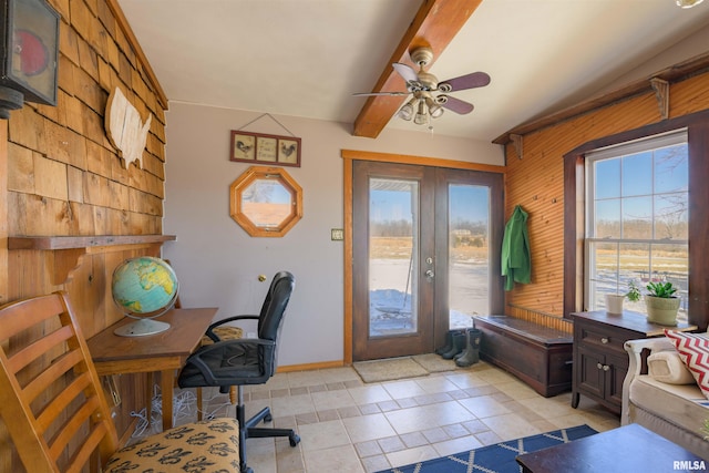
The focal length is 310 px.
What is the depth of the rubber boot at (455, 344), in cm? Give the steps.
Edge pixels: (460, 330), (450, 359)
Actual size ≈ 33.4 cm
Size in pixels = √((460 - 450)² + (359 - 330)²) = 31 px
Distance from the camera = focal length · actual size / size in pixels = 310 · 33.4 / 31 = 334.0 cm
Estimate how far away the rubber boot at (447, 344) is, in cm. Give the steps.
Edge pixels: (456, 329), (441, 355)
Actual size ≈ 33.6 cm
Size in pixels = √((456 - 441)² + (355 - 329)²) = 30 px
Distance from the camera = focal length · actual size / size in pixels = 310 · 33.6 / 30 = 347.2 cm
